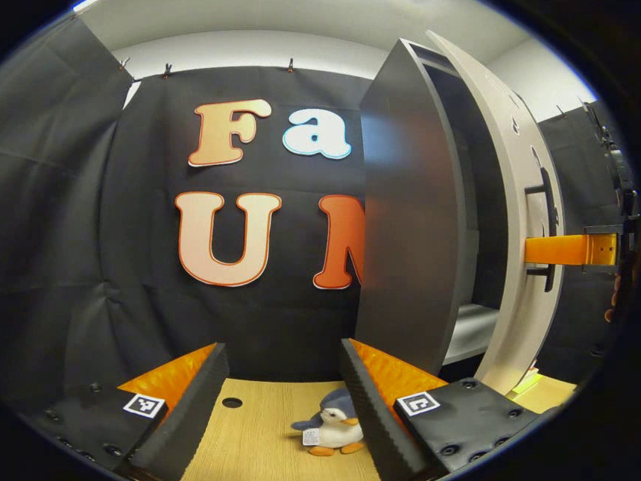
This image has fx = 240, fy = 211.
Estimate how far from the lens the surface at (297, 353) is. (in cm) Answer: 66.8 cm
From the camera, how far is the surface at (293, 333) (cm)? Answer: 66.5 cm
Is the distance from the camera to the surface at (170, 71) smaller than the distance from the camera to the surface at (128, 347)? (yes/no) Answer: no
